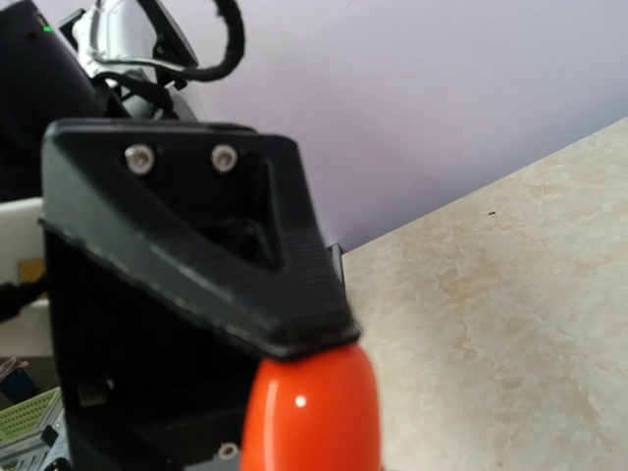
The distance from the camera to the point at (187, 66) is 47.3 cm.
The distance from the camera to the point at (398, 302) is 59.4 cm.
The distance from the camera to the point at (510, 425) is 36.6 cm.
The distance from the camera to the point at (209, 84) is 72.8 cm.
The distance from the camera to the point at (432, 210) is 80.8 cm.
